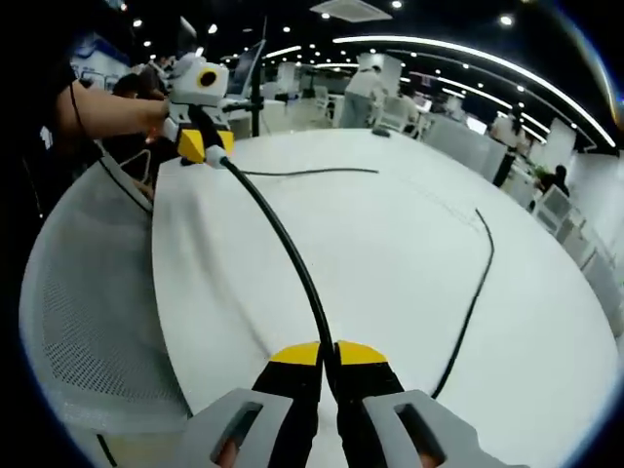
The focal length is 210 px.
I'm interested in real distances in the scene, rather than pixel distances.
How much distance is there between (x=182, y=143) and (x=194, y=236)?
0.472ft

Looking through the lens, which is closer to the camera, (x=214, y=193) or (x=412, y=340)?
(x=412, y=340)

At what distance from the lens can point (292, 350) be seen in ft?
0.298

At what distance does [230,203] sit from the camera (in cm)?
33.4

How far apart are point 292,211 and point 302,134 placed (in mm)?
513

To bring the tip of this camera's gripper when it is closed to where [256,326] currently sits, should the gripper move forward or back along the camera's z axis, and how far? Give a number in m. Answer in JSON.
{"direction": "forward", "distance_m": 0.063}

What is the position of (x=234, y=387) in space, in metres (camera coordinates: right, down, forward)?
(-0.075, 0.128, 0.139)

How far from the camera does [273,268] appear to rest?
0.244 m

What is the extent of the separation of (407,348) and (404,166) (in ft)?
1.833

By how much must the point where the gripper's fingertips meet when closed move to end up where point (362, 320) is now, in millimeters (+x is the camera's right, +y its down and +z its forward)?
(42, 21, 82)

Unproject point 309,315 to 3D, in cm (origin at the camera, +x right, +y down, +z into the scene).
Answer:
(-1.0, 7.5, 20.5)

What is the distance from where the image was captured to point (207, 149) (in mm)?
170

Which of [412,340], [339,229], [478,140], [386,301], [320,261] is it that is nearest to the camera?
[412,340]

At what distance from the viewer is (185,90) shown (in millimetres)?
174

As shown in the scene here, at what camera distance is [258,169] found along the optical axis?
1.455 ft

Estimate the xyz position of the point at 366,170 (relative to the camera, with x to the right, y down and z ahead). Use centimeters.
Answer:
(12.0, -18.6, 50.0)

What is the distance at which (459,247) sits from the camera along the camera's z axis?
0.319 metres

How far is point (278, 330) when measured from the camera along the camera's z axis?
189mm

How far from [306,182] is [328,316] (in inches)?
11.38

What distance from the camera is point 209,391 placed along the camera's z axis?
0.426 ft

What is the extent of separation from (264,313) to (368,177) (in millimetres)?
390

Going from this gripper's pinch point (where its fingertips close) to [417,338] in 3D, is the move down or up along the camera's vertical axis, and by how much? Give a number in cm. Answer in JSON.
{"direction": "down", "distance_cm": 4.4}

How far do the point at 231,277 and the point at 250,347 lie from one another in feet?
0.293

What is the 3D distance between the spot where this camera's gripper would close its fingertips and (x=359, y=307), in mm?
101

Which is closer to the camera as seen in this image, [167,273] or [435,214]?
[167,273]

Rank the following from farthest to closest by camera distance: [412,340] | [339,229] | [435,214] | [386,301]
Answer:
[435,214]
[339,229]
[386,301]
[412,340]

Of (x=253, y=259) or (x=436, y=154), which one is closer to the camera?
(x=253, y=259)
